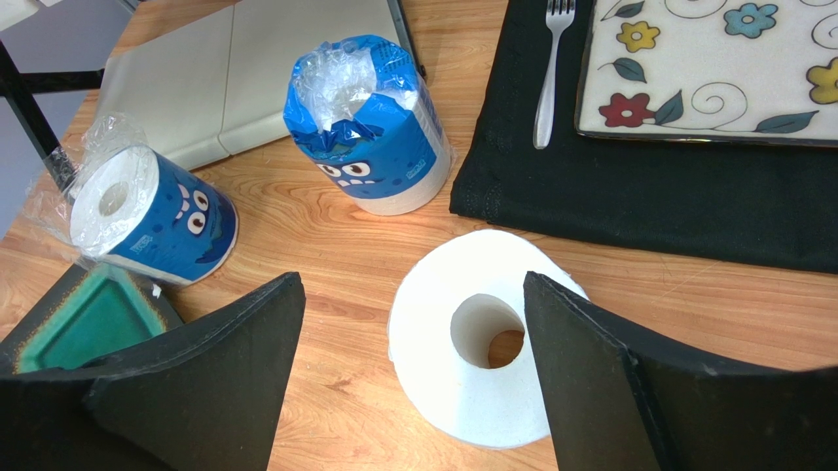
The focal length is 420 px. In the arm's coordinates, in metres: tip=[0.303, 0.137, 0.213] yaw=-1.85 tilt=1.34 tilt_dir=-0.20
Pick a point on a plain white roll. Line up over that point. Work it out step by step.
Plain white roll: at (482, 344)
Going straight down, the gripper lands at: (477, 342)
Offset right in the image ≈ -0.001 m
Offset up in the image ≈ 0.003 m
Image right, in the arm's axes = (cos(yaw), sin(yaw)) = (cos(-1.85), sin(-1.85)) = (-0.276, -0.961)
Image up, in the arm's axes = (-sin(yaw), cos(yaw)) = (0.961, -0.276)
Move = offset right × image right + offset up × image up = -0.001 × (-0.276, -0.961) + 0.003 × (0.961, -0.276) = (0.003, 0.000) m
Target = tip + move = (0.303, 0.137) + (0.003, 0.000) = (0.306, 0.137) m
Distance to move = √(0.003² + 0.000²) = 0.003 m
Lined up before the move (within 0.02 m)? 0.003 < 0.02, so yes
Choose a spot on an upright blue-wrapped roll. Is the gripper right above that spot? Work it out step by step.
Upright blue-wrapped roll: at (366, 138)
Going straight down, the gripper lands at: (477, 342)
Offset right in the image ≈ -0.060 m
Offset up in the image ≈ 0.137 m
Image right, in the arm's axes = (cos(yaw), sin(yaw)) = (cos(-1.85), sin(-1.85)) = (-0.276, -0.961)
Image up, in the arm's axes = (-sin(yaw), cos(yaw)) = (0.961, -0.276)
Move = offset right × image right + offset up × image up = -0.060 × (-0.276, -0.961) + 0.137 × (0.961, -0.276) = (0.148, 0.020) m
Target = tip + move = (0.303, 0.137) + (0.148, 0.020) = (0.451, 0.157) m
Distance to move = √(0.148² + 0.020²) = 0.149 m
Lined up (within 0.02 m)? 0.149 ≥ 0.02, so no
